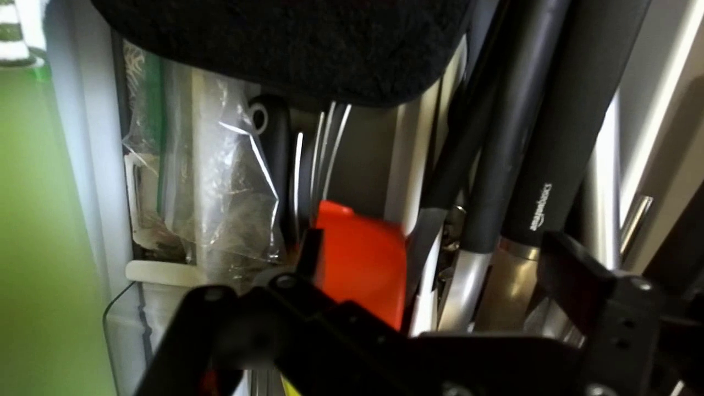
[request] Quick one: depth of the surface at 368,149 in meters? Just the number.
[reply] 0.236
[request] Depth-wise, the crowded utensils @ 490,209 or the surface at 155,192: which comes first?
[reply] crowded utensils @ 490,209
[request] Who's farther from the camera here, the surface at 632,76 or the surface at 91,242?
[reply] surface at 91,242
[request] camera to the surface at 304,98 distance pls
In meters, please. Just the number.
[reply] 0.218
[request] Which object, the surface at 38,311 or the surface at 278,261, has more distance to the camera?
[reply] surface at 38,311
